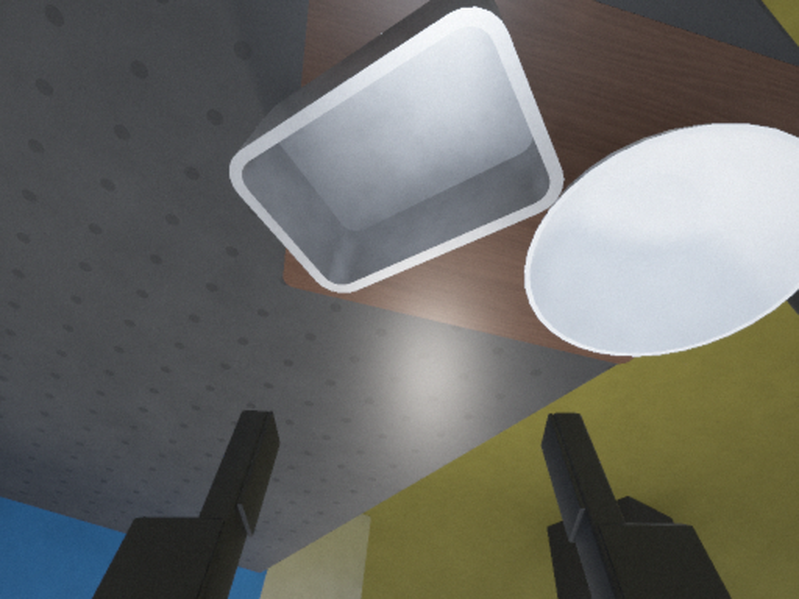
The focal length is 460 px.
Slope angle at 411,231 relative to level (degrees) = 90
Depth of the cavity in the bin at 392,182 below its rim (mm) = 58
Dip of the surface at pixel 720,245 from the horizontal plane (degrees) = 39
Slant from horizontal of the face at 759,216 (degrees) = 46
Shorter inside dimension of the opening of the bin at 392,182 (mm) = 87
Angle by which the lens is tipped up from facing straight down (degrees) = 42
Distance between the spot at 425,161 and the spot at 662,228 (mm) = 161
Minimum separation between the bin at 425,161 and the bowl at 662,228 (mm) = 9
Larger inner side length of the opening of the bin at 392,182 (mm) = 134
